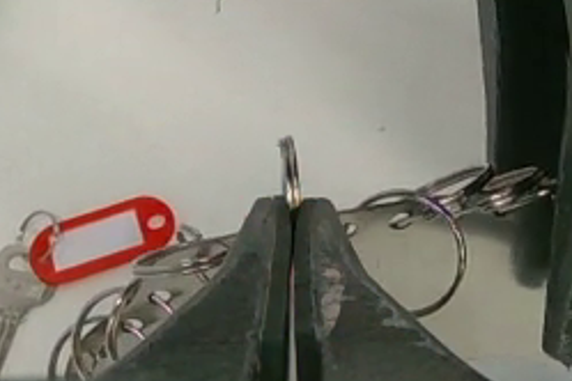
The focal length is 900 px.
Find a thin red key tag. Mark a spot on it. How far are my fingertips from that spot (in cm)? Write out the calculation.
Where the fingertips would meet: at (293, 217), depth ≈ 14.9 cm
Thin red key tag: at (93, 242), depth ≈ 29.4 cm
Ahead = object depth - fingertip depth = 29.4 - 14.9 = 14.5 cm
Right of the fingertips ≈ -6.8 cm
Down from the fingertips ≈ 2.7 cm
Distance = √(ahead² + right² + down²) = √(14.5² + (-6.8)² + 2.7²) = 16.2 cm
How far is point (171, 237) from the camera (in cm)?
29.4
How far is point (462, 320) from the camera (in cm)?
26.7
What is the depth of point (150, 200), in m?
0.302
